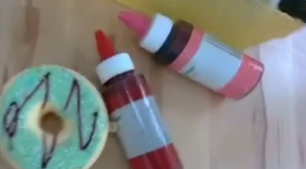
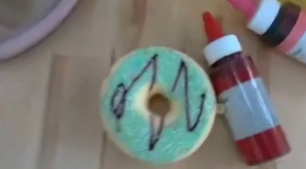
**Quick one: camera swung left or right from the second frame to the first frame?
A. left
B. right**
B

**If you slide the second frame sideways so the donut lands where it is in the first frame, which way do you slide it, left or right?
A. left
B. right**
A

